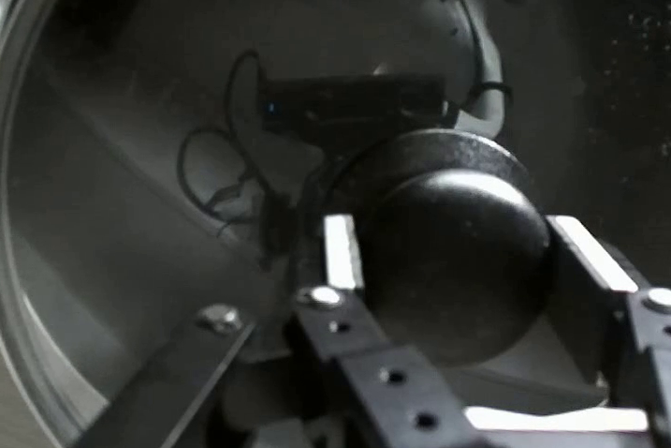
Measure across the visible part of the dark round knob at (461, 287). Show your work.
Physical span ≈ 4.5 cm
Endpoints: (444, 171), (472, 363)
Span in the image = sqrt((472 - 444)^2 + (363 - 171)^2) = 194 px
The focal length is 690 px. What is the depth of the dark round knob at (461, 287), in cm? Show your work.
Distance = focal length * physical span / span in the image = 690 * 4.5 / 194 = 16.0 cm
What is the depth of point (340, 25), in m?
0.202
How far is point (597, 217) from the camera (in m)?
0.222
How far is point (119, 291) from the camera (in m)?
0.218
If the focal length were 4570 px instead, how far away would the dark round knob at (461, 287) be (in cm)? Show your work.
Distance = focal length * physical span / span in the image = 4570 * 4.5 / 194 = 106.0 cm
